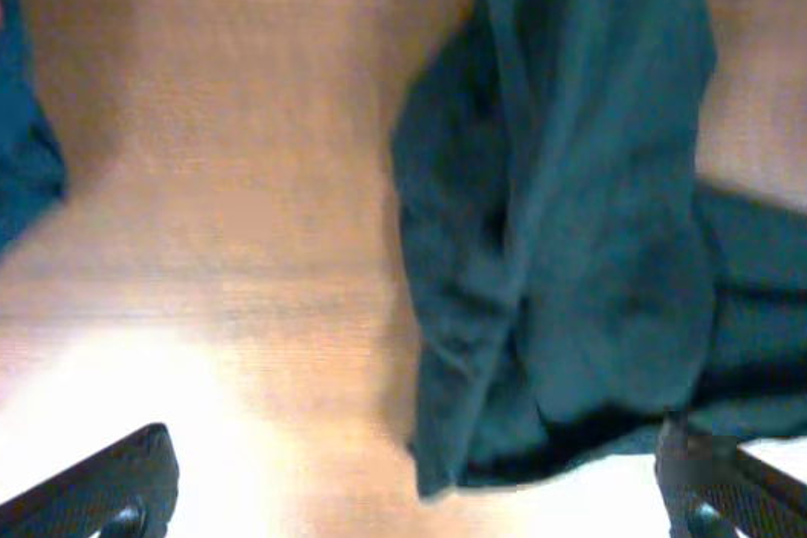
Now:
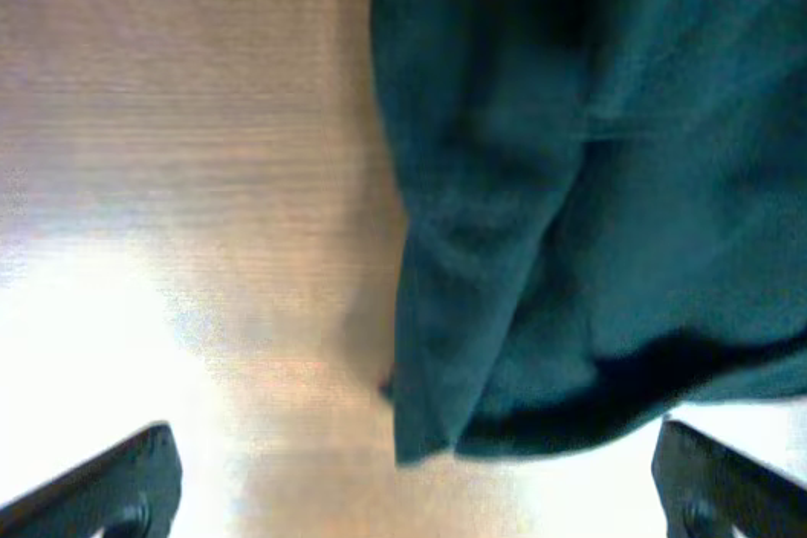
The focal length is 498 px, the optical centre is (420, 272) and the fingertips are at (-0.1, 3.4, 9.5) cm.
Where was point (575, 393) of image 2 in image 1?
[534, 445]
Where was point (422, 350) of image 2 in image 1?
[432, 416]
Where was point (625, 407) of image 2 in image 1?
[575, 456]
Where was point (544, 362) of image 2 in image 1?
[512, 425]
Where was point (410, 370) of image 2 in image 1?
[425, 430]
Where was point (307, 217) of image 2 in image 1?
[358, 328]
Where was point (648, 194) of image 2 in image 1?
[563, 322]
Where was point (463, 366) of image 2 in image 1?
[457, 423]
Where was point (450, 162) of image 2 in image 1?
[444, 303]
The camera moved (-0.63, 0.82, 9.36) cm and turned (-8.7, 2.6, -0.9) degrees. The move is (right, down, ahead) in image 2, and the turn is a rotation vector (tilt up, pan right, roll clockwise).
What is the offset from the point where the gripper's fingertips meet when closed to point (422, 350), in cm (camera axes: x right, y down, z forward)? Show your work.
Match in image 1: (432, 416)
Lens distortion: small, but the shift is too small to rely on once the turn is undone
Depth by eye ≈ 16.8 cm
Right of the camera = (x - centre x) * depth / focal length = (422 - 420) * 16.8 / 498 = 0.1 cm
Down from the camera = (y - centre y) * depth / focal length = (350 - 272) * 16.8 / 498 = 2.6 cm
From the fingertips = (right, down, depth) - fingertips = (0.1, 2.6, 16.8) - (-0.1, 3.4, 9.5) = (0.2, -0.8, 7.3) cm
Between the fingers? no
